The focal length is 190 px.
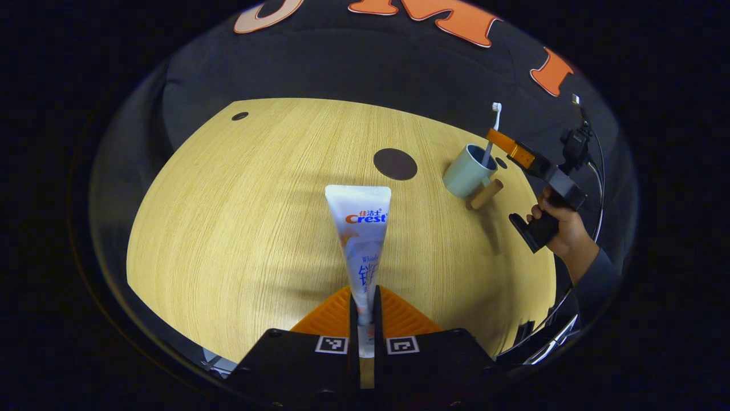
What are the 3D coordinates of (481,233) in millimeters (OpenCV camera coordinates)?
(259, 63, 341)

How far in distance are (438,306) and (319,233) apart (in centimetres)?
24.2

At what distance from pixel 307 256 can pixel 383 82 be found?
62.9 centimetres

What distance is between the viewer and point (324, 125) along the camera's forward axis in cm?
44.9

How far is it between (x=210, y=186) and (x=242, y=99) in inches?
22.94

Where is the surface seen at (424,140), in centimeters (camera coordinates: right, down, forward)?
(18.1, -23.2, 49.4)

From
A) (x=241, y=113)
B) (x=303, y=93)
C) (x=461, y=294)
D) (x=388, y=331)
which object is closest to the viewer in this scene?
(x=388, y=331)

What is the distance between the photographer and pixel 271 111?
0.459 m

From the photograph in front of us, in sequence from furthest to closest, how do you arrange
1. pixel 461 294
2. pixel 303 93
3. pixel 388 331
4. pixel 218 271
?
1. pixel 303 93
2. pixel 461 294
3. pixel 218 271
4. pixel 388 331

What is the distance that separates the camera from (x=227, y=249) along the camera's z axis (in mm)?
231

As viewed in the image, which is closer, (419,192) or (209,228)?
(209,228)

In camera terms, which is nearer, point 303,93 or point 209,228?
point 209,228

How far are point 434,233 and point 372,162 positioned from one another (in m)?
0.213

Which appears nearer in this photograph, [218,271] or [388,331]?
[388,331]

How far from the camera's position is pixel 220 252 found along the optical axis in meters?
0.225

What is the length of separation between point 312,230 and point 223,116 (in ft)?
1.999

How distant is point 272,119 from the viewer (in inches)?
17.07

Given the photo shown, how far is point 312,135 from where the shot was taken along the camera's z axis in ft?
1.368

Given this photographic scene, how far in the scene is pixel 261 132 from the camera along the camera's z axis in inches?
15.57

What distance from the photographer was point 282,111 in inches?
18.37

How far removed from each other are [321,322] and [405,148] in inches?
18.29

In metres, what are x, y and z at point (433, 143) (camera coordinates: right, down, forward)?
(0.213, -0.225, 0.495)

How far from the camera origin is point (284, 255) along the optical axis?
0.819 ft
